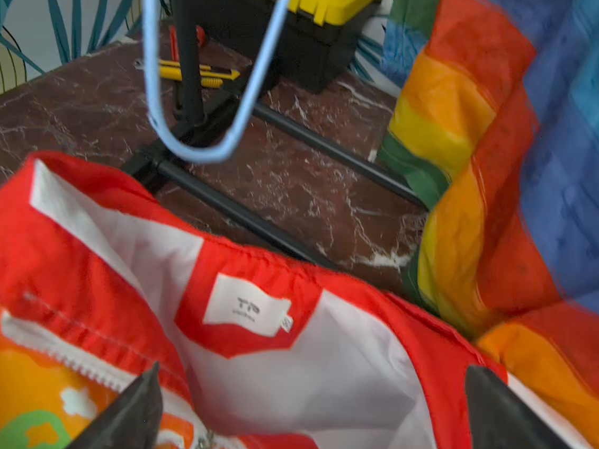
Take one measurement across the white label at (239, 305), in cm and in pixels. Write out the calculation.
True size ≈ 5.0 cm
Edge pixels: (209, 298), (291, 318)
Size in the image = √((291 − 209)² + (318 − 298)²) = 84 px
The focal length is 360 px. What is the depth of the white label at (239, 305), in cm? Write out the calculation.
Depth = focal length × true size / size in the image = 360 × 5.0 / 84 = 21.4 cm
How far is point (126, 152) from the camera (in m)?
0.466
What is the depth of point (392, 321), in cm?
19.9
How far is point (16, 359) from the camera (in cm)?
14.3
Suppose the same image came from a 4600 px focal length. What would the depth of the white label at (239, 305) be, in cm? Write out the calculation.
Depth = focal length × true size / size in the image = 4600 × 5.0 / 84 = 273.8 cm
